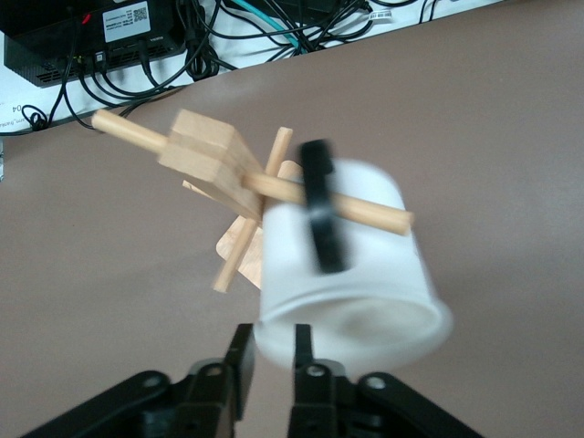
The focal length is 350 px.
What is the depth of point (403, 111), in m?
0.479
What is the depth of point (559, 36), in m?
0.469
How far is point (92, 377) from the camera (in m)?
0.471
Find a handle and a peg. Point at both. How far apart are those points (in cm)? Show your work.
Handle: at (321, 205), depth ≈ 14.5 cm
Peg: at (365, 212), depth ≈ 14.0 cm
Difference across the image ≈ 1.7 cm
Depth difference = 14.5 − 14.0 = 0.5 cm
Straight-line distance = √(difference across the image² + depth difference²) = √(1.7² + 0.5²) = 1.8 cm
